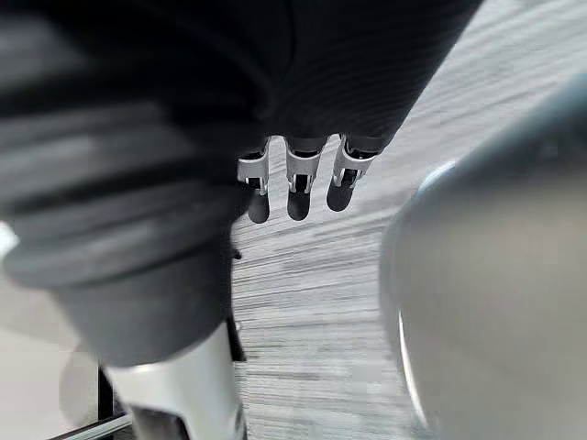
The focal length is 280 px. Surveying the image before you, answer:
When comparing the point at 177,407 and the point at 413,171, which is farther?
the point at 413,171

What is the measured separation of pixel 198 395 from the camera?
0.228ft

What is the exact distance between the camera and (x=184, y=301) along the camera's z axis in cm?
6.1

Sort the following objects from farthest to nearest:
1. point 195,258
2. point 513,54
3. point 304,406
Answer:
1. point 304,406
2. point 513,54
3. point 195,258

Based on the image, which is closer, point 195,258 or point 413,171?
point 195,258

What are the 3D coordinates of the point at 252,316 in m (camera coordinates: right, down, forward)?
(-0.088, 0.234, 0.761)

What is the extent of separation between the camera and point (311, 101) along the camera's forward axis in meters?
0.066

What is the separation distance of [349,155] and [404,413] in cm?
59.1

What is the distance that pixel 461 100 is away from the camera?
529mm

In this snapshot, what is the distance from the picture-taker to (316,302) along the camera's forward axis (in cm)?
66.5

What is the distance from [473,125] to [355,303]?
0.421m

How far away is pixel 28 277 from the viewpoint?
51 mm

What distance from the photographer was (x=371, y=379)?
22.71 inches

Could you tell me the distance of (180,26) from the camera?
37 millimetres

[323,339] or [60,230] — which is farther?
[323,339]

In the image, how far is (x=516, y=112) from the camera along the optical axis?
1.577 feet

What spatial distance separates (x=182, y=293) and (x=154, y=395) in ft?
0.087

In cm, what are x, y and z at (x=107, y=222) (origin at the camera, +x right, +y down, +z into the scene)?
(-3.1, -0.2, 4.9)

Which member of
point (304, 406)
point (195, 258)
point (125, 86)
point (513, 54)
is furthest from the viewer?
point (304, 406)

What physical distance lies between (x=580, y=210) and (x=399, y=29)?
297 millimetres

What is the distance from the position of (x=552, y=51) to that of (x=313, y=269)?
60.4 centimetres

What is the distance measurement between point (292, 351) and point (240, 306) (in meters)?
0.193

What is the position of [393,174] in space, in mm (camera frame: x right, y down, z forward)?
(233, -122, 591)
